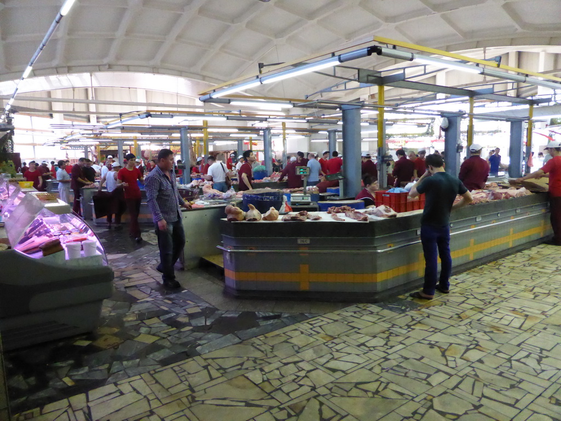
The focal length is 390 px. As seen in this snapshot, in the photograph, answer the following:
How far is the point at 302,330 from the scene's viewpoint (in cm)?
420

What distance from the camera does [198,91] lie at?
75.6 ft

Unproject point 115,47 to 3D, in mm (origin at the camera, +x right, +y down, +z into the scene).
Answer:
(-7266, -7145, 17062)

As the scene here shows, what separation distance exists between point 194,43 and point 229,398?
58.8ft

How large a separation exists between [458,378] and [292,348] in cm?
149

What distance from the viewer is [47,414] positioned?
2.90m

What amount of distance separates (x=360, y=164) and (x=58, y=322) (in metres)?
5.83

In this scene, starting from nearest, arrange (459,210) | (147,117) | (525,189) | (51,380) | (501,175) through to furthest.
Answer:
1. (51,380)
2. (459,210)
3. (525,189)
4. (147,117)
5. (501,175)

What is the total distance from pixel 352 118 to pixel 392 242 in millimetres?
3394

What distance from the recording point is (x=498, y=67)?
6.46 m

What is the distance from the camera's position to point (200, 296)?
17.5 feet

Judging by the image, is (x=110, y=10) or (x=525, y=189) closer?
(x=525, y=189)

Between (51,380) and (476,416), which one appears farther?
(51,380)

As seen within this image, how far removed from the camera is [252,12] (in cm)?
1559

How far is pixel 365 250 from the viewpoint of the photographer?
16.0ft

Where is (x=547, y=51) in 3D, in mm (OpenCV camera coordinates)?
(11619, -6924, 16875)

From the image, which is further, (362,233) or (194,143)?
(194,143)

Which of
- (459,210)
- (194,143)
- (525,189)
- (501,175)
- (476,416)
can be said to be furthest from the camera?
(194,143)

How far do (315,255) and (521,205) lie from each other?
464cm

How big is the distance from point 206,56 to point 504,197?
16469 millimetres

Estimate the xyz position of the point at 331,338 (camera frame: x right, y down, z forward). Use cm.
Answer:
(53, 132, 401)

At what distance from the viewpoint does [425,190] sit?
493 centimetres

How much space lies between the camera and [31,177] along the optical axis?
12.9 metres
